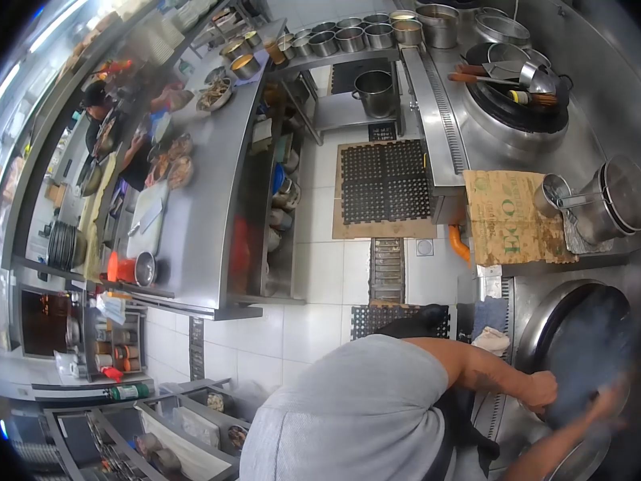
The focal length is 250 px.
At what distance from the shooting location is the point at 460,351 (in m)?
0.30

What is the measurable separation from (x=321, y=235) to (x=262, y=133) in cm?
76.1

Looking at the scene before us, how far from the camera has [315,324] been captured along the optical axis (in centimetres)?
151.4

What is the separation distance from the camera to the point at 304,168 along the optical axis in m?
1.73

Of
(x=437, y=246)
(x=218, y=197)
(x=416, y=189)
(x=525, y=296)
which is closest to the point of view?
(x=525, y=296)

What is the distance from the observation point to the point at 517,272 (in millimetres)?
599

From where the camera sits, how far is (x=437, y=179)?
0.71 meters

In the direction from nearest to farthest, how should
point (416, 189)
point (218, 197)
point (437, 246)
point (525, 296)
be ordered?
point (525, 296) < point (218, 197) < point (437, 246) < point (416, 189)

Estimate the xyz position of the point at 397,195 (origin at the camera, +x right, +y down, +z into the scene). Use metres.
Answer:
(0.503, -0.300, 1.536)

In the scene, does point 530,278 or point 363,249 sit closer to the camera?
point 530,278

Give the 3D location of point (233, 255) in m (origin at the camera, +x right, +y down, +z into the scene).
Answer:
(-0.440, 0.075, 1.190)

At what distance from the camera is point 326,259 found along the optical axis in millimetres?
1590

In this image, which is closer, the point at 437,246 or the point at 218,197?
the point at 218,197

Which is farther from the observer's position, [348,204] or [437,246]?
[348,204]

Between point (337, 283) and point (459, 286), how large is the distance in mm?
761

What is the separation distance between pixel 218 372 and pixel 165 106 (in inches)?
78.07

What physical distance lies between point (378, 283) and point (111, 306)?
2.48 meters

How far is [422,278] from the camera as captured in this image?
53.25 inches

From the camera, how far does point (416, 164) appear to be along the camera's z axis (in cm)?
156.0

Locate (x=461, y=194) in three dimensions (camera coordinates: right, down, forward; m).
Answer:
(0.483, -0.165, 0.733)

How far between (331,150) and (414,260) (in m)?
1.01

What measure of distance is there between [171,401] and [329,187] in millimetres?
1900

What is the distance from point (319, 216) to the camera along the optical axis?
5.444 ft
